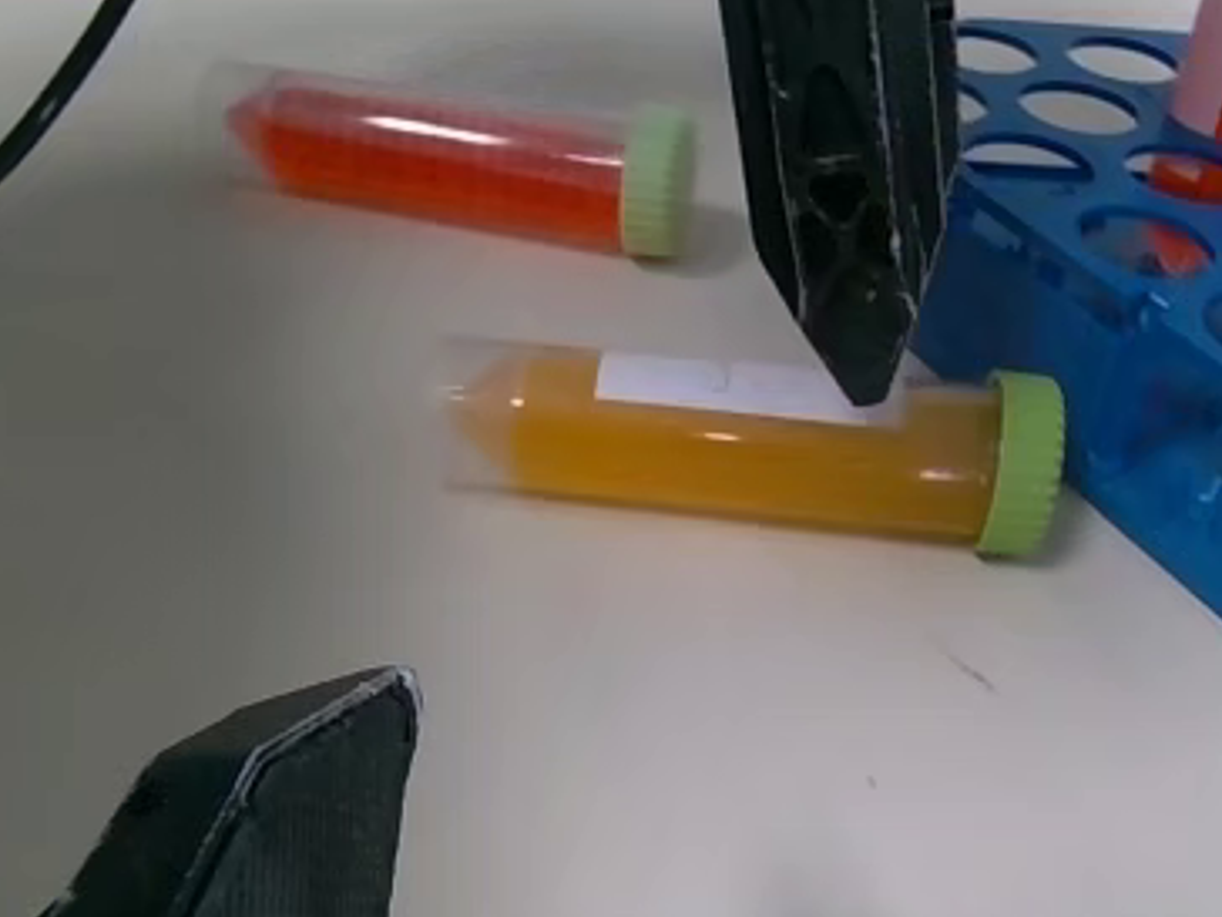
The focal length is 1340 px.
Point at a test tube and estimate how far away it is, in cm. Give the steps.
Location: (569, 424)
Endpoints: (747, 517), (757, 363)
Size in the image = √((757 - 747)² + (517 - 363)²) = 154 px
Physical size ≈ 3.0 cm
Distance from the camera = focal length · physical size / size in the image = 1340 · 3.0 / 154 = 26.1 cm
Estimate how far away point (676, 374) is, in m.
0.25
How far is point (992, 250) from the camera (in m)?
0.27
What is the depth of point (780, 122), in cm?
19.2
